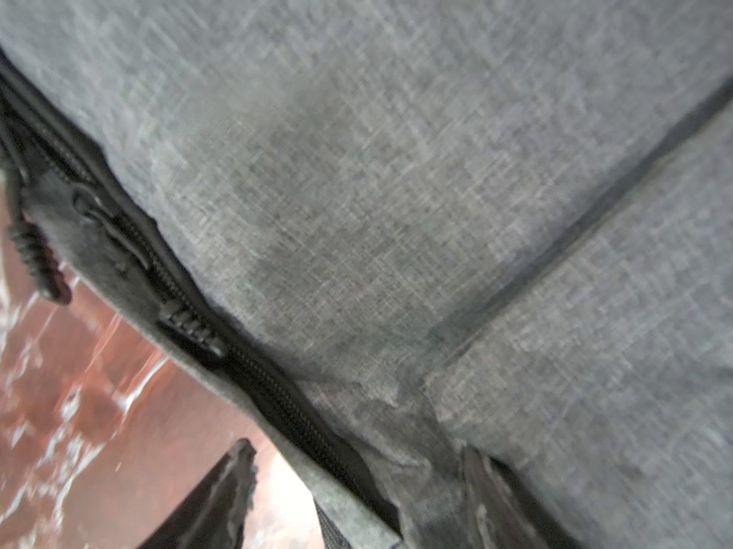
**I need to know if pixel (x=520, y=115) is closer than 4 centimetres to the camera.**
No.

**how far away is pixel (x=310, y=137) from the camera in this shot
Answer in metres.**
0.079 metres.

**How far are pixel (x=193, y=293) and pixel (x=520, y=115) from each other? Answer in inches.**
4.2 inches.

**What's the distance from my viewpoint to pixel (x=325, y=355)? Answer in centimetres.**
9.7 centimetres.

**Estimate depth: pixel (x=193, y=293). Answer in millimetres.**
101 millimetres.

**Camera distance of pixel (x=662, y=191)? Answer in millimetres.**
74 millimetres.

